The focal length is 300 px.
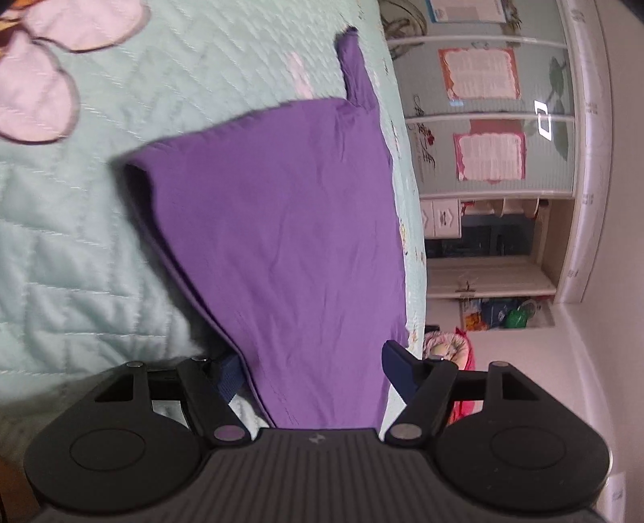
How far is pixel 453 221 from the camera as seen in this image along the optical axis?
98.87 inches

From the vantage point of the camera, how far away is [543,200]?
7.108 ft

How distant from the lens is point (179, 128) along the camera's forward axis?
113 millimetres

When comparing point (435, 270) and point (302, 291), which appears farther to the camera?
point (435, 270)

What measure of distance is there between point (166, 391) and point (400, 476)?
7.9 cm

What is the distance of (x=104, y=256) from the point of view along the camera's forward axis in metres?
0.085

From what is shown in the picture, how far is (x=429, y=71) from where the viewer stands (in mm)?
1818

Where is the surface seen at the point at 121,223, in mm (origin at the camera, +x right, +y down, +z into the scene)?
(-72, -18, 92)

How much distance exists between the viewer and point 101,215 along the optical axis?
0.273 ft

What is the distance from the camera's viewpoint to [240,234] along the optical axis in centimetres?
15.6

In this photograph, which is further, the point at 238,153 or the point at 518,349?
the point at 518,349

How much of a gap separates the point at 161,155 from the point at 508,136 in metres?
2.638

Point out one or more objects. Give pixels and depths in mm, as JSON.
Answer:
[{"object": "purple shirt", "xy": [289, 224], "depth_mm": 208}]

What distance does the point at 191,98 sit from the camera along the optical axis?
0.117 m

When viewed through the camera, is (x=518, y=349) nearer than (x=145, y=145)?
No

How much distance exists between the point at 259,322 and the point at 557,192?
2935mm

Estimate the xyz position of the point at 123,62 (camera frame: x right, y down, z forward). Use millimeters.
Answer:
(-78, -84, 78)

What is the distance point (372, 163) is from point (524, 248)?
3.882 metres
